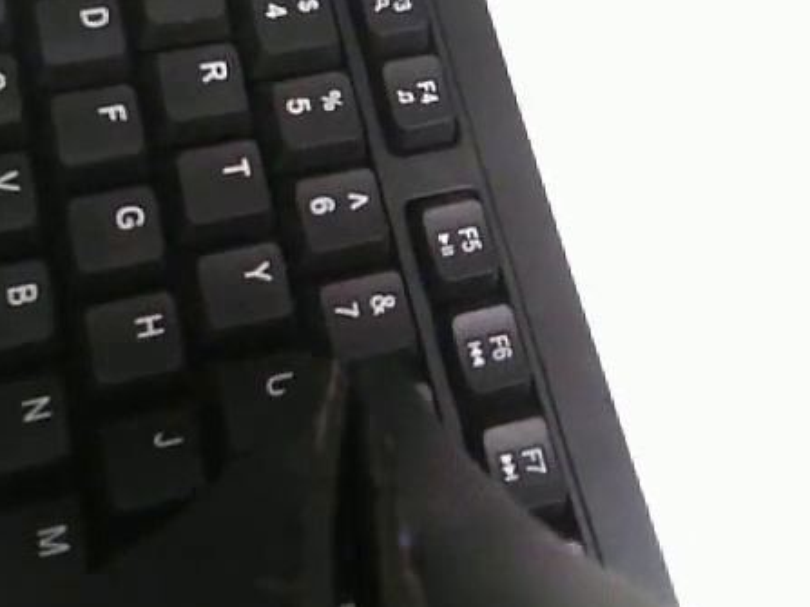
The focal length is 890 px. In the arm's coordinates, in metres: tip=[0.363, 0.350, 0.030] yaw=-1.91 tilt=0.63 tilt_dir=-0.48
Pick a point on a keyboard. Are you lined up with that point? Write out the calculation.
Keyboard: at (145, 124)
Where the gripper would land, going straight down: (331, 468)
Gap right in the image ≈ -0.033 m
Gap up in the image ≈ 0.058 m
Image right, in the arm's axes = (cos(yaw), sin(yaw)) = (cos(-1.91), sin(-1.91)) = (-0.333, -0.943)
Image up, in the arm's axes = (-sin(yaw), cos(yaw)) = (0.943, -0.333)
Move = gap right * image right + gap up * image up = -0.033 * (-0.333, -0.943) + 0.058 * (0.943, -0.333) = (0.066, 0.012) m
Goal = tip + move = (0.363, 0.350) + (0.066, 0.012) = (0.429, 0.362) m
Distance to move = sqrt(0.066^2 + 0.012^2) = 0.067 m
Lined up (within 0.02 m)? 0.067 >= 0.02, so no
